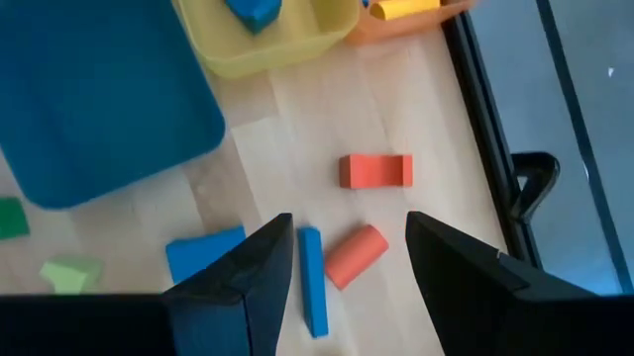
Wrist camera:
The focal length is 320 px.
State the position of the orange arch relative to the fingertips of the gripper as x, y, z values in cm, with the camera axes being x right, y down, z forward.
(4.3, -2.6, 19.2)
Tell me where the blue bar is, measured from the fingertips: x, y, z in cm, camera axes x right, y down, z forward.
(-1.4, 6.9, 16.2)
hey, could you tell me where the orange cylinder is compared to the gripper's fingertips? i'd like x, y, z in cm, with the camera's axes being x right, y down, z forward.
(2.2, 4.8, 17.5)
